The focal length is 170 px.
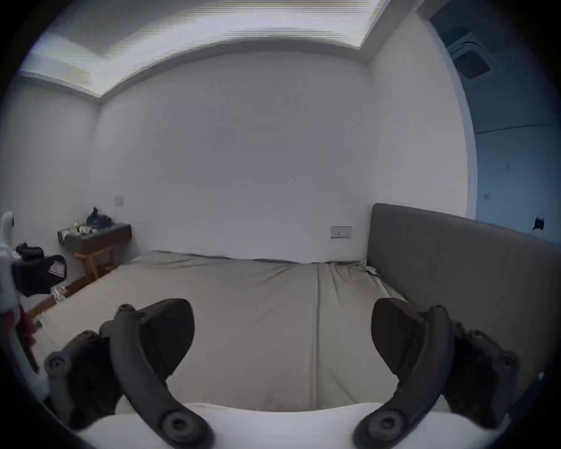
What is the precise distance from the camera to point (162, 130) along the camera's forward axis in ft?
3.74

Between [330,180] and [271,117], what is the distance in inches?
26.03

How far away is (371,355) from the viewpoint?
1.464 feet

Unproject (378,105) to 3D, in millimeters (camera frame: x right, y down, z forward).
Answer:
(825, -1002, 1049)

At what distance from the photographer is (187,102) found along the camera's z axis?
109.5 centimetres

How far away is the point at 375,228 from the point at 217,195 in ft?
4.08

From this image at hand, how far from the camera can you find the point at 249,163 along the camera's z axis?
3.971 ft

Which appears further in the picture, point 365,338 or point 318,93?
point 318,93

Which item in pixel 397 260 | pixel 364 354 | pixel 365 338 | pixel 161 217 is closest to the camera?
pixel 364 354

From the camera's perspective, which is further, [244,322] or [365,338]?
[244,322]

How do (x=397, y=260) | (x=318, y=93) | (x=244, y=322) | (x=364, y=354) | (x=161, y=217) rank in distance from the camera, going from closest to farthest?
(x=364, y=354)
(x=244, y=322)
(x=397, y=260)
(x=318, y=93)
(x=161, y=217)

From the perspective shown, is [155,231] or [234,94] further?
[155,231]

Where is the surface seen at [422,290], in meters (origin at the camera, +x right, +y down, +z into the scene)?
(0.699, 0.330, 0.610)

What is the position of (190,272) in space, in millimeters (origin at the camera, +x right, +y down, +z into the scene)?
(-624, 333, 1059)

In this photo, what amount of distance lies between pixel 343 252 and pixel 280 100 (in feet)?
4.34

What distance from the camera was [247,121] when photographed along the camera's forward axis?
1.14 meters

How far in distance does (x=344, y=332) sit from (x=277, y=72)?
1.79 meters

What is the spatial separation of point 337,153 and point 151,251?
1.85 meters

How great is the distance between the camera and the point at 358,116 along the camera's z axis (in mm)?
1119

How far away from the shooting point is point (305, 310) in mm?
753

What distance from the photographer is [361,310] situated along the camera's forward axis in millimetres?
720

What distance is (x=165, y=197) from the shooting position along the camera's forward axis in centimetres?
125.9

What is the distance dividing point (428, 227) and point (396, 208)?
0.32 m
